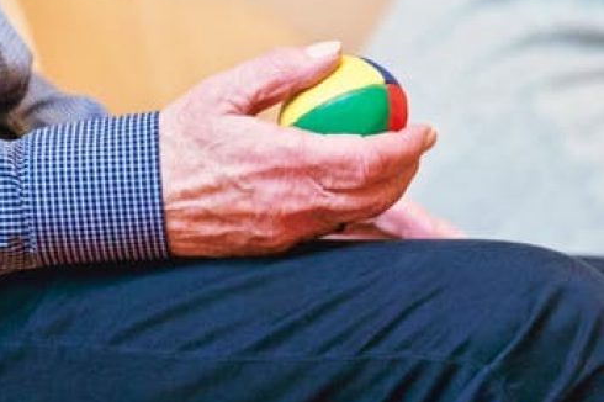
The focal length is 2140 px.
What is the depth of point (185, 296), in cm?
113.4
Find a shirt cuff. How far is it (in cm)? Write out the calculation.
Location: (96, 191)
Edge pixels: (81, 262), (110, 117)
Apparent size = √((110 - 81)² + (262 - 117)²) = 148 px
Physical size ≈ 7.8 cm
Distance from the camera = focal length · physical size / apparent size = 2140 · 7.8 / 148 = 112.8 cm
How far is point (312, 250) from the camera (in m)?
1.154
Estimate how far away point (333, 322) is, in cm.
111.5
